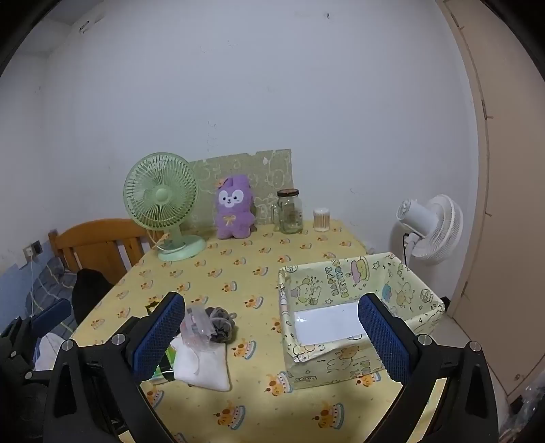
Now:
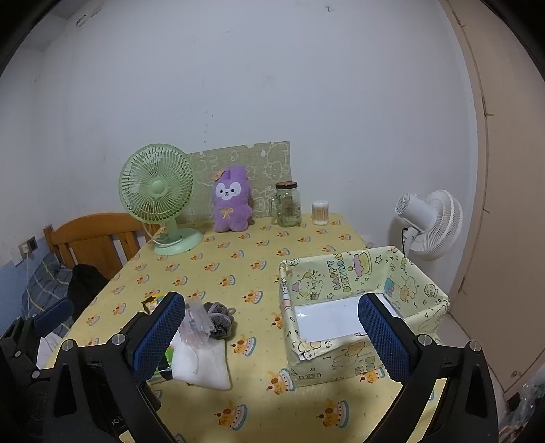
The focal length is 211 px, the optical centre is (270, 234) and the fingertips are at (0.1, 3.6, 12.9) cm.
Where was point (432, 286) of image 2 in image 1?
[427, 292]
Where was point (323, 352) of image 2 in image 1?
[316, 355]
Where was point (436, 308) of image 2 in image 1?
[431, 313]
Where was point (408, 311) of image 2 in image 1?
[404, 316]
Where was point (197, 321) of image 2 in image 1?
[199, 325]
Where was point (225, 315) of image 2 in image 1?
[226, 319]
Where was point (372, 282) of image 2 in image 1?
[370, 287]
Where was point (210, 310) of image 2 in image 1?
[212, 314]
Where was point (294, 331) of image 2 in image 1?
[289, 334]
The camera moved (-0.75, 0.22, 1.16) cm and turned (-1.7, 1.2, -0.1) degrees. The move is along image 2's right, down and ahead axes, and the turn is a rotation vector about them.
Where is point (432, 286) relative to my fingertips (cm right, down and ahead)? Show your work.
In image 1: (427, 292)
Lens distortion: too large to triangulate
Estimated depth: about 20.7 cm
Right of the camera: about 20.9 cm
Down from the camera: about 6.7 cm
Offset = (right, down, depth) - fingertips = (20.9, 6.7, 20.7) - (0.1, 3.6, 12.9) = (20.8, 3.1, 7.8) cm
If I closed now, would that point be between the fingertips? no
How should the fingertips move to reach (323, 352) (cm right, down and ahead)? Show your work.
In image 1: (316, 355)
Lens distortion: significant, but it mostly cancels in the depth
With the camera's turn undone = (316, 355) rotated by (1.7, -1.2, 0.1) degrees = (310, 346)
Shift in x = 310 - 323 = -13 px
Pixels from centre = 310 - 270 = 40 px
Depth = (focal length * move right - pixels from centre * move ahead) / shift = (211 * (-0.75) - 40 * 1.16) / (-13) = (-158.25 - 46.4) / (-13) = -204.65 / (-13) = 15.7 cm
Right of the camera: about 4.5 cm
Down from the camera: about 10.2 cm
Offset = (right, down, depth) - fingertips = (4.5, 10.2, 15.7) - (0.1, 3.6, 12.9) = (4.4, 6.6, 2.8) cm
If I closed now, would that point be between the fingertips? no
